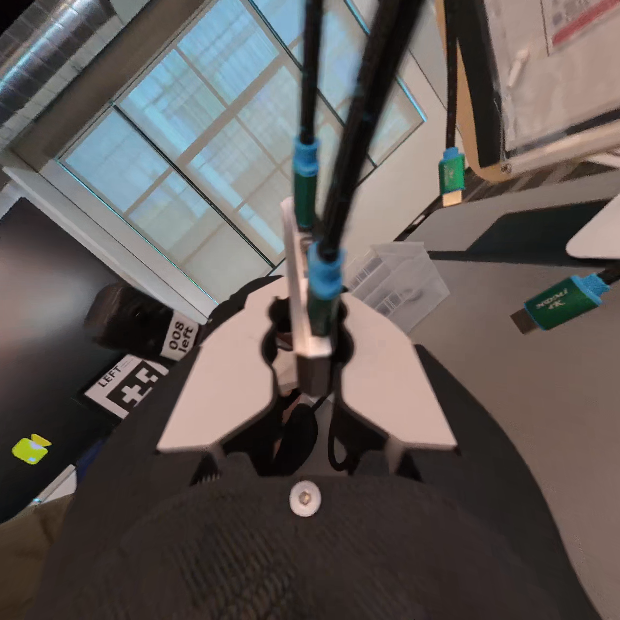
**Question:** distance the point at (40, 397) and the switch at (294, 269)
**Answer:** about 1.88 meters

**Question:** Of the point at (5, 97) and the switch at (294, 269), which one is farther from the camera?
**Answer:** the point at (5, 97)

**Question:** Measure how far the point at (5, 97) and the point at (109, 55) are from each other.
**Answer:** about 1.00 meters

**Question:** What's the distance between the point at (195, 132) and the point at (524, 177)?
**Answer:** about 2.89 meters

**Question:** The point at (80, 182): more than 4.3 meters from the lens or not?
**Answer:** no

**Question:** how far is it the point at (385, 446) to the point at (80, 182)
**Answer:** about 3.40 meters

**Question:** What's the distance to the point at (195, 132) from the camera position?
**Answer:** about 2.60 meters

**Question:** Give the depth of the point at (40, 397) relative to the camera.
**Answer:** about 1.34 meters

